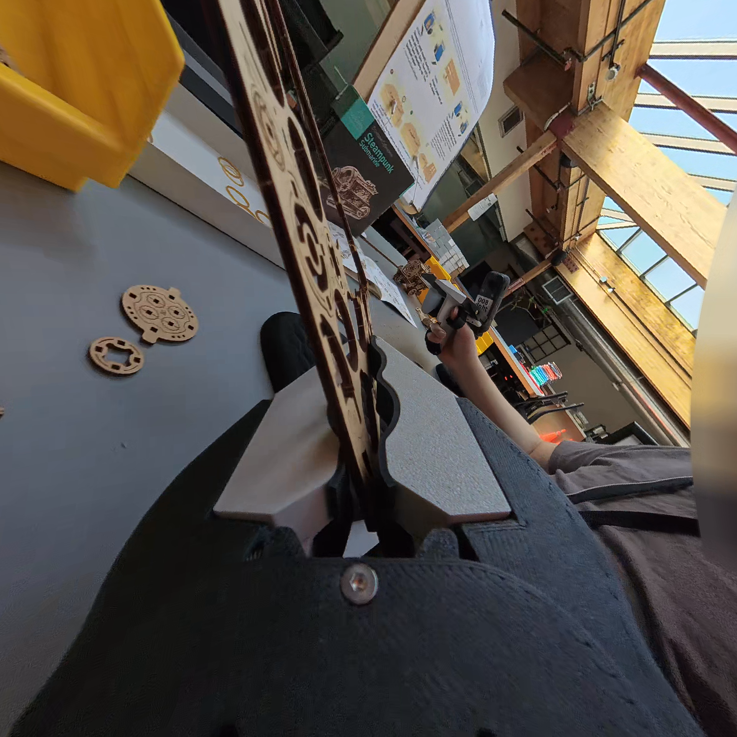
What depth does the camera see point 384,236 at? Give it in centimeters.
Point 384,236 sits about 321.7 cm away.
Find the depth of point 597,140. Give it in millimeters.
Close to 4077 mm.
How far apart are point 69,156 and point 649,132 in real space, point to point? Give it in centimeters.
Looks like 708.4 cm.
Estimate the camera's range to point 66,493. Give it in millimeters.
It's roughly 113 mm from the lens.
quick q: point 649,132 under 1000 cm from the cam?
Yes.
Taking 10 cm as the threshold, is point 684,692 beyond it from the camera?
Yes.
